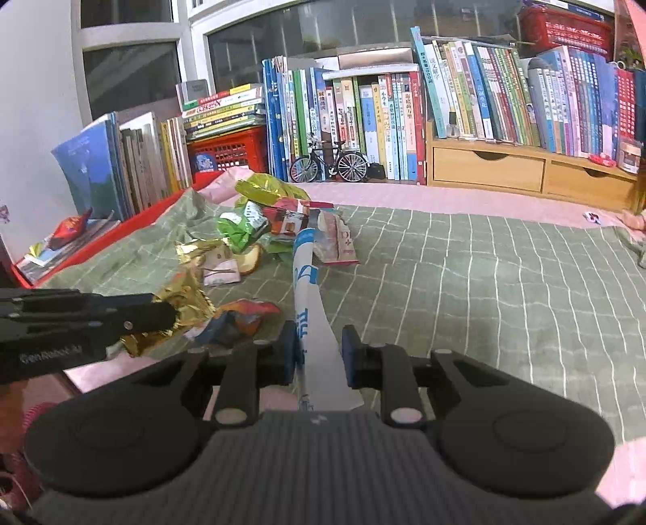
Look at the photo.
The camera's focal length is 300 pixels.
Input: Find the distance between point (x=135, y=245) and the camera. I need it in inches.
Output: about 16.5 inches
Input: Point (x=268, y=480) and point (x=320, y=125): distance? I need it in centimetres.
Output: about 66.3 centimetres
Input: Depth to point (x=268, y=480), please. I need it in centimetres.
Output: about 3.8 centimetres
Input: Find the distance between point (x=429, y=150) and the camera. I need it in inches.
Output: about 21.1 inches
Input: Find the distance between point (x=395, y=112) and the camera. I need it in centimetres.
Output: about 55.5 centimetres
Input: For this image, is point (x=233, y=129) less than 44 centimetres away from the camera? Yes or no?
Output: no
